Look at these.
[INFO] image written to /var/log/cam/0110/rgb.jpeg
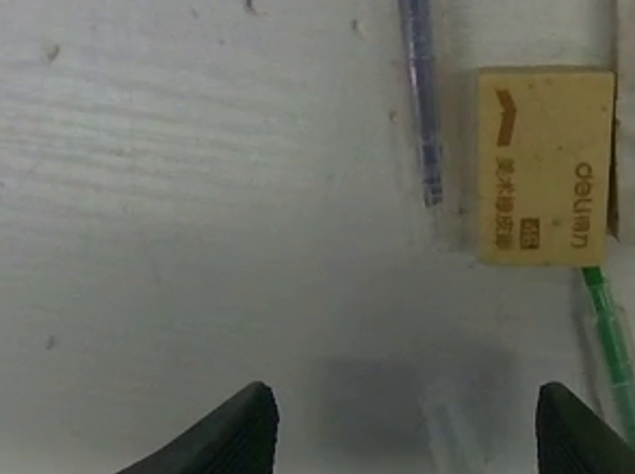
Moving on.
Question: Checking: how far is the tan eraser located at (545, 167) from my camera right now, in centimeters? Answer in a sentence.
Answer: The distance between the camera and the tan eraser located at (545, 167) comes out to 13.5 centimetres.

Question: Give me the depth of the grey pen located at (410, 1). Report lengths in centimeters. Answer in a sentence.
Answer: Seen from the camera, the grey pen located at (410, 1) lies at a depth of 14.0 centimetres.

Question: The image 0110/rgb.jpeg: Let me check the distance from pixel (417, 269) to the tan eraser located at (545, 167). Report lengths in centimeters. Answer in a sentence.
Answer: The actual distance between pixel (417, 269) and the tan eraser located at (545, 167) is close to 3.3 centimetres.

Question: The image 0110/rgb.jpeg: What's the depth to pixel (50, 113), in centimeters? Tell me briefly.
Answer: The camera is separated from pixel (50, 113) by 16.0 centimetres.

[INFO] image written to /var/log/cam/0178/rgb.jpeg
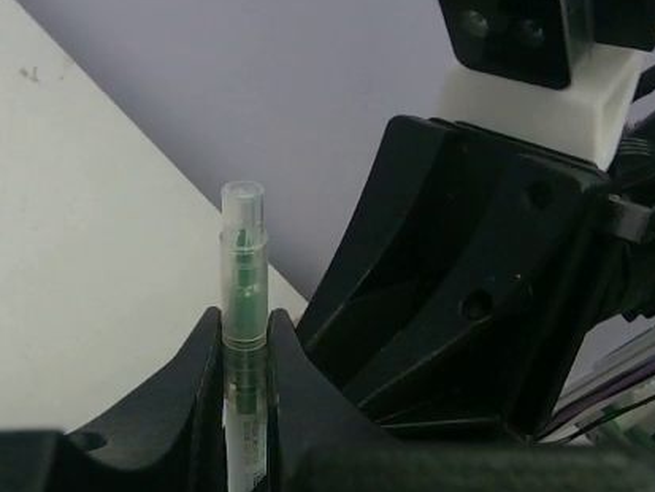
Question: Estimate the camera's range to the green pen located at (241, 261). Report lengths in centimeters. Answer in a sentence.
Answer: The range from the camera to the green pen located at (241, 261) is 11.8 centimetres.

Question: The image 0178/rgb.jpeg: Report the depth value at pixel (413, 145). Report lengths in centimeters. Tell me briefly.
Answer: The distance from the camera to pixel (413, 145) is 19.2 centimetres.

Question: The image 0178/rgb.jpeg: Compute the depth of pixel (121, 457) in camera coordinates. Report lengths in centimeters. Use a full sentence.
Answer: The distance between the camera and pixel (121, 457) comes out to 6.6 centimetres.

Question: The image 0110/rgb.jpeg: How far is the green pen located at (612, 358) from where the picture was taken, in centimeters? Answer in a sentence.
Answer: The z-distance from the camera to the green pen located at (612, 358) is 15.2 centimetres.

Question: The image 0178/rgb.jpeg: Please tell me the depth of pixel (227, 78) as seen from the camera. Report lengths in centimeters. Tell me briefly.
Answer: The distance from the camera to pixel (227, 78) is 78.6 centimetres.

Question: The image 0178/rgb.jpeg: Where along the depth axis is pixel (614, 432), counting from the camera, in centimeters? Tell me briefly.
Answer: The range from the camera to pixel (614, 432) is 122.7 centimetres.

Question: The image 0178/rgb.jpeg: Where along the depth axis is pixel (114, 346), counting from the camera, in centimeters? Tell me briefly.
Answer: Pixel (114, 346) sits 53.7 centimetres from the camera.

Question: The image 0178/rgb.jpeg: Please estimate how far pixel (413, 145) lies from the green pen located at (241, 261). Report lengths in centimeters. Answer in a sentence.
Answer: A straight line from pixel (413, 145) to the green pen located at (241, 261) would be 9.2 centimetres long.

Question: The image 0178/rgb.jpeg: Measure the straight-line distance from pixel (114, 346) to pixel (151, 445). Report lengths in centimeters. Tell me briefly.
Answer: As the crow flies, pixel (114, 346) to pixel (151, 445) is 49.9 centimetres.

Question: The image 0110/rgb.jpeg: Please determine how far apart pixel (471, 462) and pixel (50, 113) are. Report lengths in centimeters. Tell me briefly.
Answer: Going straight from pixel (471, 462) to pixel (50, 113) covers 10.3 centimetres.

